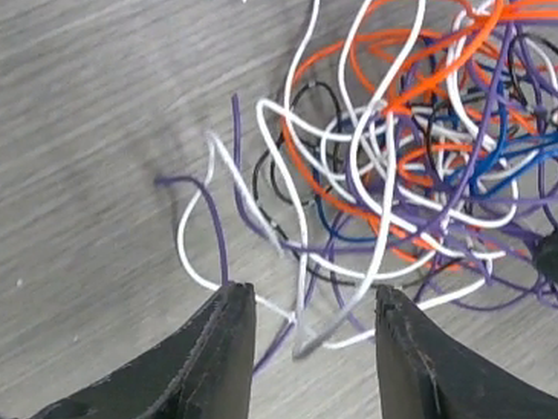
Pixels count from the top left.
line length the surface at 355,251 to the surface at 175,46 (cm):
10.2
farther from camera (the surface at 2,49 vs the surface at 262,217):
surface at 262,217
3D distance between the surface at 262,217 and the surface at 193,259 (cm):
2.9
